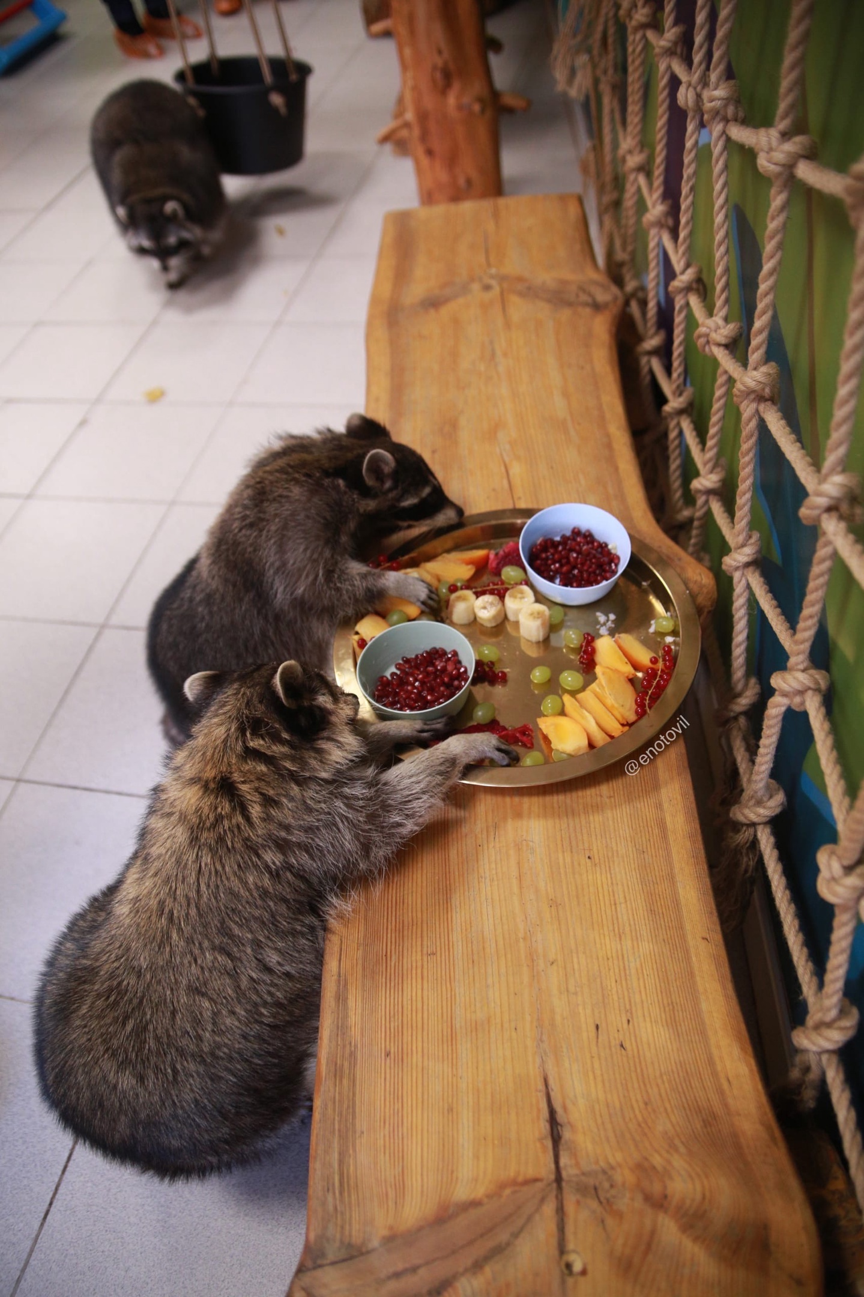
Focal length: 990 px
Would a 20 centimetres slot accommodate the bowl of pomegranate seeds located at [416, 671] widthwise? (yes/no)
Yes
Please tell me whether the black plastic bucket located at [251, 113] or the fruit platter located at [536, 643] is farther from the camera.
The black plastic bucket
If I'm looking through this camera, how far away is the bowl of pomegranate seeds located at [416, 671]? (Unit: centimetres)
102.8 centimetres
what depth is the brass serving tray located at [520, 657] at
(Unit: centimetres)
105.4 centimetres
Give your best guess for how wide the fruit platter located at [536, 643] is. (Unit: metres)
0.375 metres
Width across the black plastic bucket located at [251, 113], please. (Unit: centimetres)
30.5 centimetres
